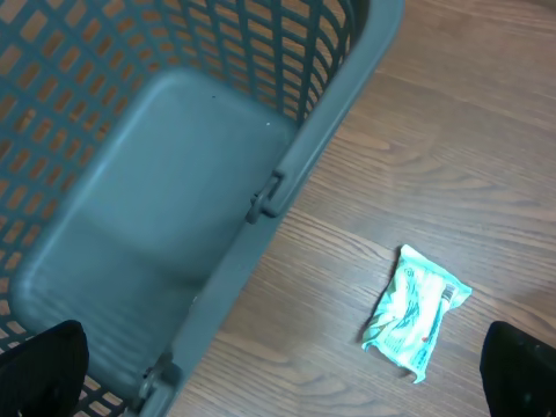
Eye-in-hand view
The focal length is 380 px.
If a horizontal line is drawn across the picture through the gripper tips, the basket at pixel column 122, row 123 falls above it.
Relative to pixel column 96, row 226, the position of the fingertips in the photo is lower.
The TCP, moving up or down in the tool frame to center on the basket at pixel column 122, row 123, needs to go 4 centimeters down.
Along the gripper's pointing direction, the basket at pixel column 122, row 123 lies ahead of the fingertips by 40 centimeters.
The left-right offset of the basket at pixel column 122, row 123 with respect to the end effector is 19 centimeters to the left.
